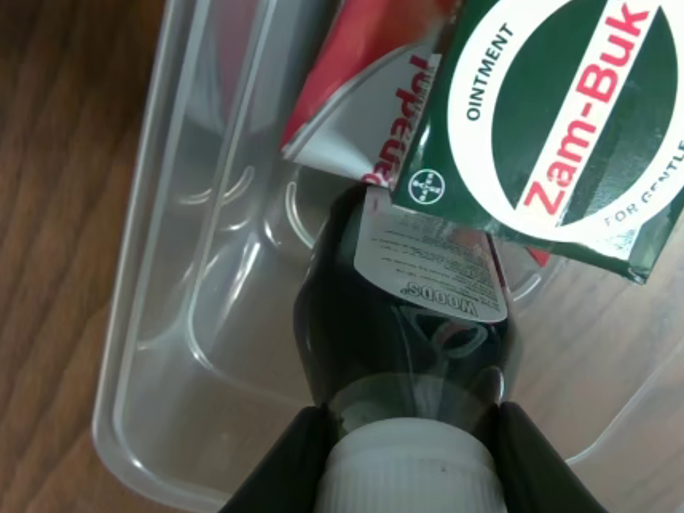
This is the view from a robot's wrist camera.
If you measured straight from the point at (203, 356) to the point at (190, 454) with a ruler, what would you get, in cm? Number only. 6.1
If you measured straight from the point at (625, 247) to the point at (82, 225) with a ruler, what would you get, in cm? Number only. 18.5
If you measured straight from the point at (452, 273) to the point at (656, 82) with a ruler, what would you get, in cm? Number only. 5.7
What distance separates the point at (342, 383) from the camera, in cm? Number only. 9.2
